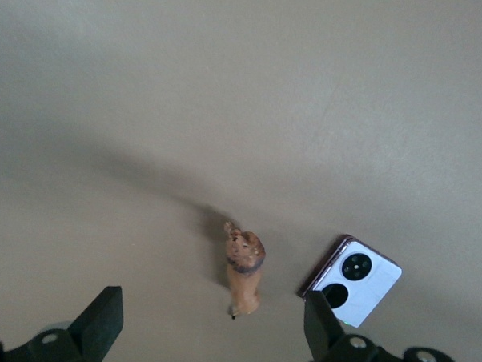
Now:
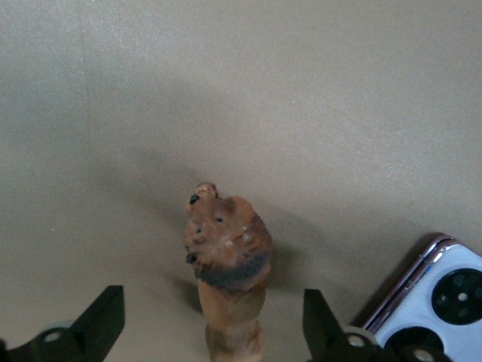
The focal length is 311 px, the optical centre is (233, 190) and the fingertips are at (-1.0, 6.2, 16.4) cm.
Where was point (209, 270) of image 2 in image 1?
[243, 268]
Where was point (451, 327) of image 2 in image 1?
[351, 282]
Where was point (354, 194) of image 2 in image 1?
[302, 219]
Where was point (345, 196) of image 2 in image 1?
[298, 220]
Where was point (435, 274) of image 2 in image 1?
[343, 256]
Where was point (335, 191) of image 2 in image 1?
[292, 218]
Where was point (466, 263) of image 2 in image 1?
[358, 250]
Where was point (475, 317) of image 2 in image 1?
[363, 276]
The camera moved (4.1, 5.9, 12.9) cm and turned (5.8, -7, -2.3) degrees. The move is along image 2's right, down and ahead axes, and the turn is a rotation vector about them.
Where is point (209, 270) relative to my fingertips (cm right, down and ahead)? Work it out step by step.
Same point in image 1: (243, 268)
Lens distortion: small
Corrected for the turn = (243, 268) rotated by (-5.8, 7, 2.3) degrees = (278, 305)
Disparity in x = 278 - 209 = 69 px
Pixels from centre = 278 - 233 = 45 px
Depth = (focal length * move right - pixels from centre * move ahead) / disparity = (311 * 4.1 - 45 * 12.9) / 69 = (1275.1 - 580.5) / 69 = 694.6 / 69 = 10.1 cm
Right of the camera = (x - centre x) * depth / focal length = (209 - 233) * 10.1 / 311 = -0.8 cm
Down from the camera = (y - centre y) * depth / focal length = (270 - 190) * 10.1 / 311 = 2.6 cm
From the fingertips = (right, down, depth) - fingertips = (-0.8, 2.6, 10.1) - (-1.0, 6.2, 16.4) = (0.2, -3.6, -6.3) cm
If I closed now, would that point be between the fingertips? no
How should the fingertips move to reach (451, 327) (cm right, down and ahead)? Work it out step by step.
Same point in image 1: (351, 282)
Lens distortion: small
Corrected for the turn = (351, 282) rotated by (-5.8, 7, 2.3) degrees = (398, 330)
Disparity in x = 398 - 451 = -53 px
Pixels from centre = 398 - 233 = 165 px
Depth = (focal length * move right - pixels from centre * move ahead) / disparity = (311 * 4.1 - 165 * 12.9) / (-53) = (1275.1 - 2128.5) / (-53) = -853.4 / (-53) = 16.1 cm
Right of the camera = (x - centre x) * depth / focal length = (451 - 233) * 16.1 / 311 = 11.3 cm
Down from the camera = (y - centre y) * depth / focal length = (327 - 190) * 16.1 / 311 = 7.1 cm
From the fingertips = (right, down, depth) - fingertips = (11.3, 7.1, 16.1) - (-1.0, 6.2, 16.4) = (12.3, 0.9, -0.3) cm
If I closed now, would that point be between the fingertips? no
